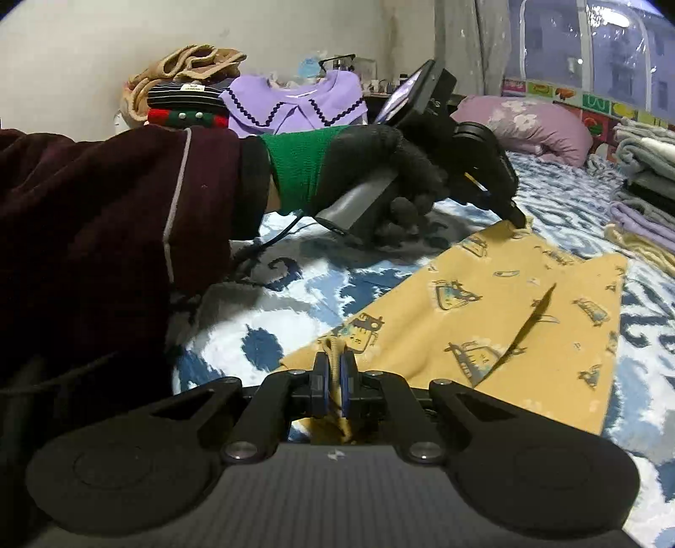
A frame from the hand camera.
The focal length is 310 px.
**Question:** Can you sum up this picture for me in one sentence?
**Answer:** Someone wearing a dark glove is using a hand-held gripper device to handle a printed garment on a patterned bed, with folded clothes piled around and a black gripper in the foreground.

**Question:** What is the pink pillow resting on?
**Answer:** The pink pillow is on the bed.

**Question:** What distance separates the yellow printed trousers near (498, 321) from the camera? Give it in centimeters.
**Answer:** 17.1 centimeters

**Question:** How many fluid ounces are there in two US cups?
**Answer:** 16 fluid ounces

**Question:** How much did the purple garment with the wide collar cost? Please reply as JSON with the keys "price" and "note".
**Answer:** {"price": null, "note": "The photo can't show what the garment cost, so I can't tell."}

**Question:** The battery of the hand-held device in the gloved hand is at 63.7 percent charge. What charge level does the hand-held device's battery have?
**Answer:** 63.7 percent

